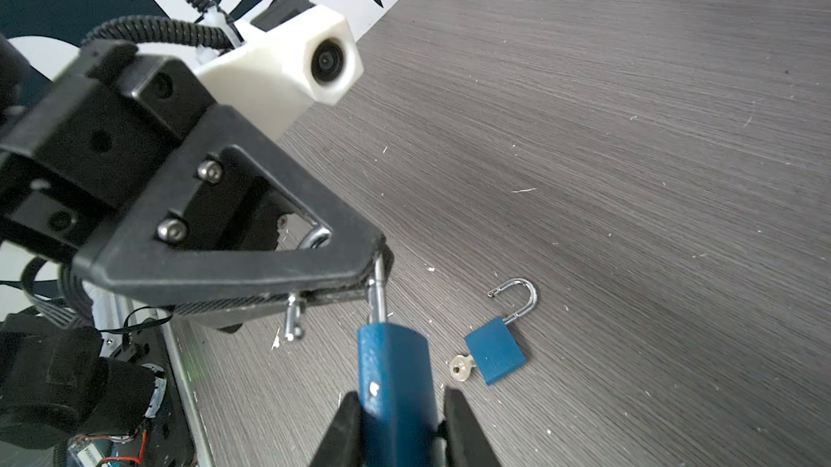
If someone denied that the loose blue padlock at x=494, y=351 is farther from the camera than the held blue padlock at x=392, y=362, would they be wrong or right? wrong
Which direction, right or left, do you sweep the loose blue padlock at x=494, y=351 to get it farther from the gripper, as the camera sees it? right
